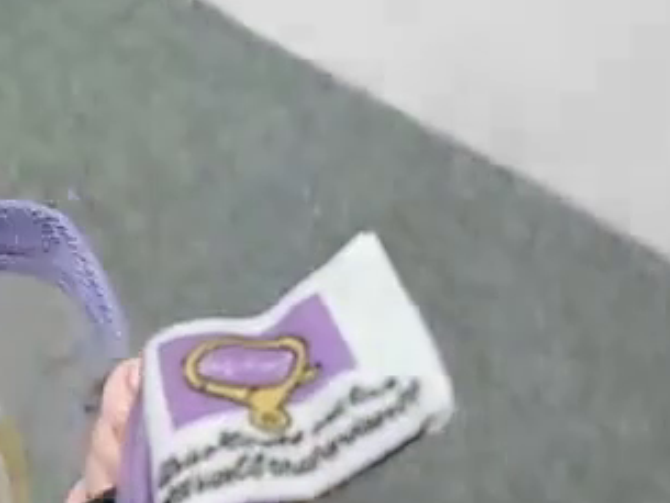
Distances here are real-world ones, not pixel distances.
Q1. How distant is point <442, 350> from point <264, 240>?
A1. 0.096 m

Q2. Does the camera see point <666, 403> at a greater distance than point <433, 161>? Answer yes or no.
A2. no

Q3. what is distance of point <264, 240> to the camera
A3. 0.459 m

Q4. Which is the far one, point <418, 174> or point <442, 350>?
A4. point <418, 174>

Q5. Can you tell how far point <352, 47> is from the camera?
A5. 0.542 m

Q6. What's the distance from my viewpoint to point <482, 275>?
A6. 0.471 m

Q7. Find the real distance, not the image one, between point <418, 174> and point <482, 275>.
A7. 0.069 m

